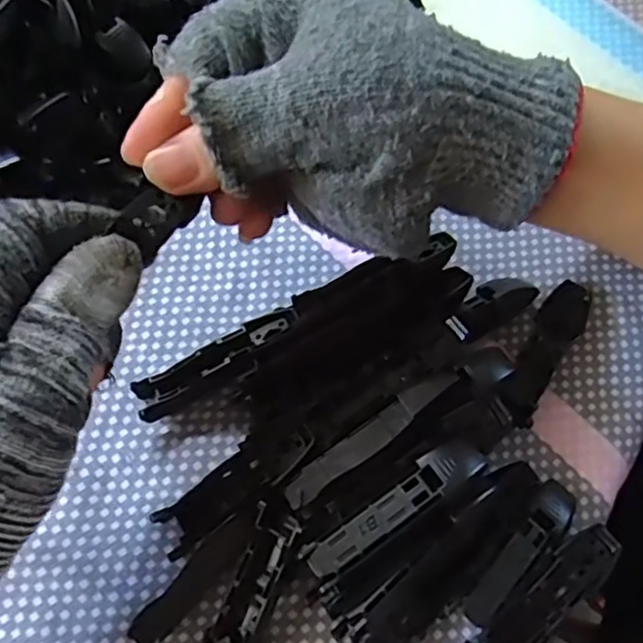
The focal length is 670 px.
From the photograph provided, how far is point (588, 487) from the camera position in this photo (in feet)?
0.847

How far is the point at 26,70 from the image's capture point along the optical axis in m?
0.276

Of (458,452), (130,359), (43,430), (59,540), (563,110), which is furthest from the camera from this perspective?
(130,359)

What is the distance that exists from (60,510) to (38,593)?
0.029 meters

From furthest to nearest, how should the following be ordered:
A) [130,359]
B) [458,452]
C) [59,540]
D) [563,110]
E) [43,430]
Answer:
[130,359] → [59,540] → [458,452] → [563,110] → [43,430]

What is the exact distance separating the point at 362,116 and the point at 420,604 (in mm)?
161

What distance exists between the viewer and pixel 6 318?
7.27 inches

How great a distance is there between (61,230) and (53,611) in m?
0.138

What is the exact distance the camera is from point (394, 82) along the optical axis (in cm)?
18.8

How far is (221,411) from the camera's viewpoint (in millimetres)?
273

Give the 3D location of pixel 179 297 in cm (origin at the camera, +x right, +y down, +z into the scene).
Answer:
(-5.9, -1.1, 29.2)

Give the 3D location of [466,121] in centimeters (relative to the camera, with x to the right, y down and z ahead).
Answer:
(4.3, -6.0, 19.6)

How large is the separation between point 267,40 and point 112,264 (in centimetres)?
8.2

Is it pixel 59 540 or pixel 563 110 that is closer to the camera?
pixel 563 110

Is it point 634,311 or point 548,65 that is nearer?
point 548,65

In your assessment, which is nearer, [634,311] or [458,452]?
[458,452]

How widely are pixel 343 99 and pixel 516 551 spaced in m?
0.164

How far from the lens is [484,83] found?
0.195 meters

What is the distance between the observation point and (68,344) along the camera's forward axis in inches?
7.15

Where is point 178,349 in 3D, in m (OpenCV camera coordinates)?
(-0.058, 0.011, 0.283)

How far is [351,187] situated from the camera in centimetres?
20.5

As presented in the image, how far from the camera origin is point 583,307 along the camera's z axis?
0.909ft

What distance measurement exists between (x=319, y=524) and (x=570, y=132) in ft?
0.500
